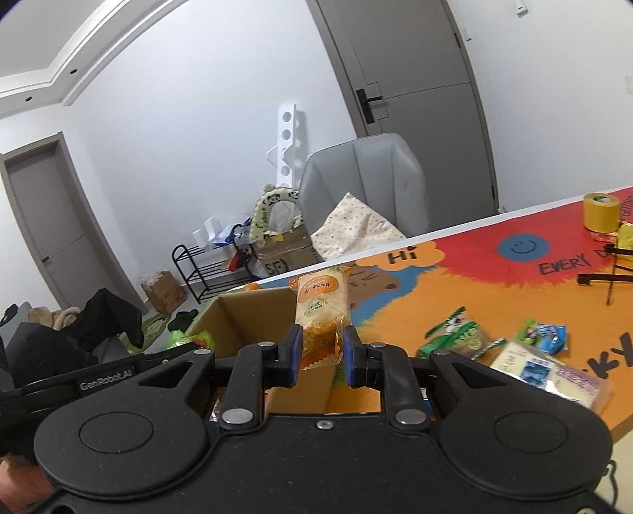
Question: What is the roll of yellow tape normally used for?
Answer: Sticking or sealing things

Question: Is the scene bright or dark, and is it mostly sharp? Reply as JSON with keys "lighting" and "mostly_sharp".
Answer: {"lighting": "bright", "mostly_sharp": true}

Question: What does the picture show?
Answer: A black gripper holds a packaged item over a cardboard box beside a colourful table with snack packets and tape, in a white room with grey doors.

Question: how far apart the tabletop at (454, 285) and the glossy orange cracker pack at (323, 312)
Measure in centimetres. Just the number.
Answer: 32.5

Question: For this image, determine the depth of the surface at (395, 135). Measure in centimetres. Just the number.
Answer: 100.6

